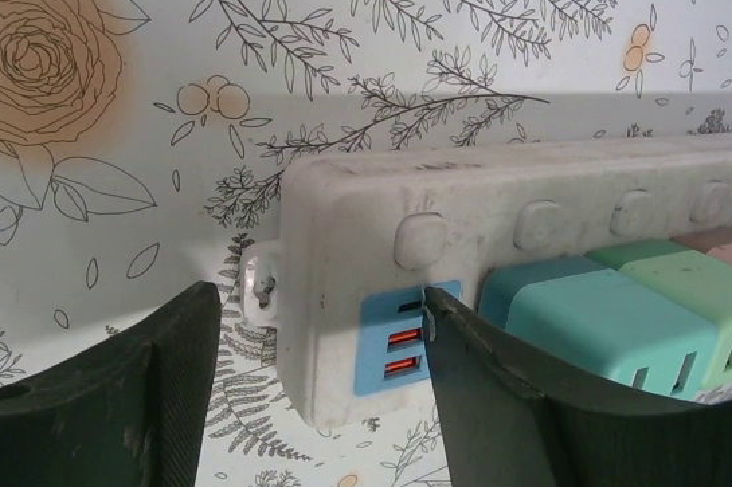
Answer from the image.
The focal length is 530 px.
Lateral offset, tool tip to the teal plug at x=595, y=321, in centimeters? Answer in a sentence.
The left/right gap between the gripper fingers and the teal plug at x=595, y=321 measures 6.8cm to the right.
